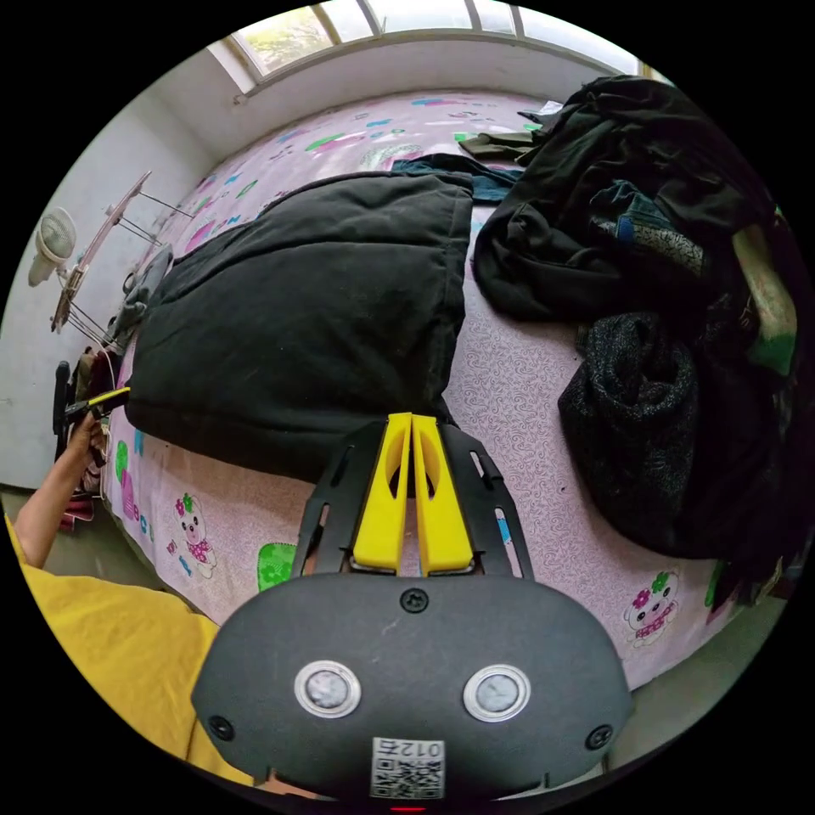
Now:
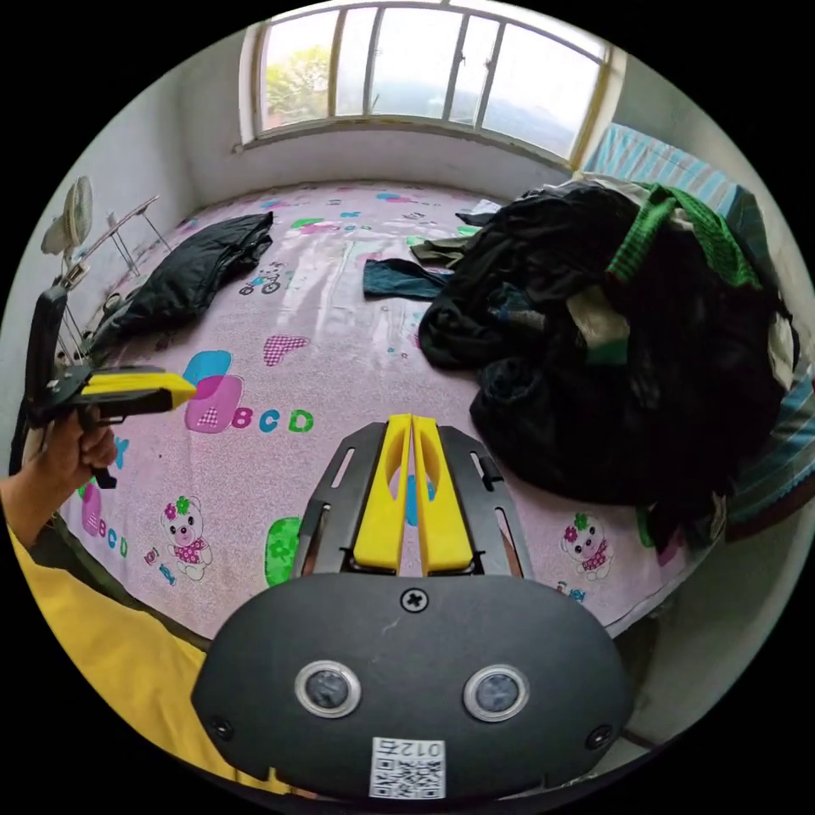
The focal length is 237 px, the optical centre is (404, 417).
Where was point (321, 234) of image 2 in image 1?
[341, 148]
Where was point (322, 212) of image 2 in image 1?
[345, 128]
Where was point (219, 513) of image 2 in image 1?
[217, 518]
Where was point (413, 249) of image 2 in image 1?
[463, 144]
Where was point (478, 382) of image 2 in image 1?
[578, 350]
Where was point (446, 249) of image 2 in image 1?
[512, 142]
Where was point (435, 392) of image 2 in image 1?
[500, 364]
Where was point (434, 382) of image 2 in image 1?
[500, 344]
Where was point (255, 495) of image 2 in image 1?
[244, 507]
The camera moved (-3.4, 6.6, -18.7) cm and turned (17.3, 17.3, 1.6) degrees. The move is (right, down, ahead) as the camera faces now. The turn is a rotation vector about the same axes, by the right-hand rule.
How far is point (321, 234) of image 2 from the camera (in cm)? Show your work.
In image 1: (341, 148)
Lens distortion: too large to triangulate
Estimated depth ~ 73.4 cm
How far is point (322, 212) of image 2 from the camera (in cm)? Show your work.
In image 1: (345, 128)
Lens distortion: too large to triangulate
Estimated depth ~ 86.6 cm
